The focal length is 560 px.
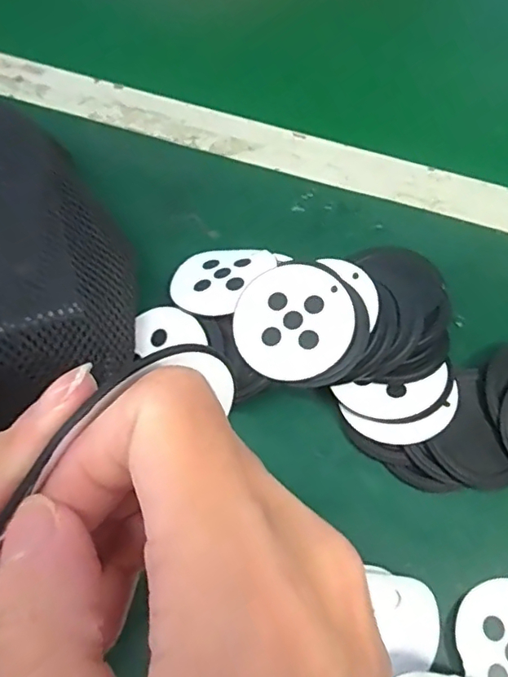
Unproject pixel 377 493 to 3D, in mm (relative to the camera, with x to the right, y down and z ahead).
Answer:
(64, 79, 288)

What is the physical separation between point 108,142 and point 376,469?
275 mm

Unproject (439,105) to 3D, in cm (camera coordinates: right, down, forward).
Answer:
(26.4, -33.1, 76.6)

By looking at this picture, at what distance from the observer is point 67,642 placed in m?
0.084

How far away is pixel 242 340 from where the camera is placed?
29.2 centimetres

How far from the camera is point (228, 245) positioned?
34.9 centimetres

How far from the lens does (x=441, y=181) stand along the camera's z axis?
0.365 meters

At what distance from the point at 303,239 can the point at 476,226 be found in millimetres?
112

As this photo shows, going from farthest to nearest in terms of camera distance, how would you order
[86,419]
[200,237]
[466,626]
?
[200,237], [466,626], [86,419]

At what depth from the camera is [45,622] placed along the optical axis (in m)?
0.085

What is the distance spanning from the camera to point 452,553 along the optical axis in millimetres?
275

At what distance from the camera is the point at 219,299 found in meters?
0.307

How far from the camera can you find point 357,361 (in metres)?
0.282

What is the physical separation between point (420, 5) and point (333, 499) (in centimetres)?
63.7

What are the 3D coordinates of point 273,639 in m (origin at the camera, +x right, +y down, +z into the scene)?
(0.003, 0.042, 0.080)

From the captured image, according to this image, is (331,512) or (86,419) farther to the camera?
(331,512)

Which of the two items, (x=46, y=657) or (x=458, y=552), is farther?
(x=458, y=552)

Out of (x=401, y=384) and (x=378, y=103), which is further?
(x=378, y=103)

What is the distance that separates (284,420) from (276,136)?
205mm

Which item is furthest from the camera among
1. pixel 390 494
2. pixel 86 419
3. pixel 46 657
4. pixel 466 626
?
pixel 390 494

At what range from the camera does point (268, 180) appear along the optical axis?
1.212 feet

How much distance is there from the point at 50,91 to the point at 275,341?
0.265 metres

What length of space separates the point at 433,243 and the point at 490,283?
0.043 m
